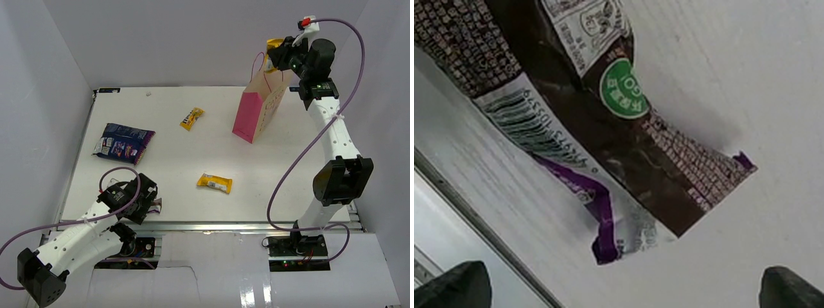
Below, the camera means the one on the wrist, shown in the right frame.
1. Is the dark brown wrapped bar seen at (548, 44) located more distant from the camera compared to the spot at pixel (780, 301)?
Yes
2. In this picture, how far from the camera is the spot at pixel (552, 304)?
8.9 inches
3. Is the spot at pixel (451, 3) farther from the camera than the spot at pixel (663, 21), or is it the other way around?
The spot at pixel (663, 21)
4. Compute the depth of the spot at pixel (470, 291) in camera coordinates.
5.4 inches
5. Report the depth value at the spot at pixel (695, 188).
7.1 inches
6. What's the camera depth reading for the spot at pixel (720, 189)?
7.4 inches
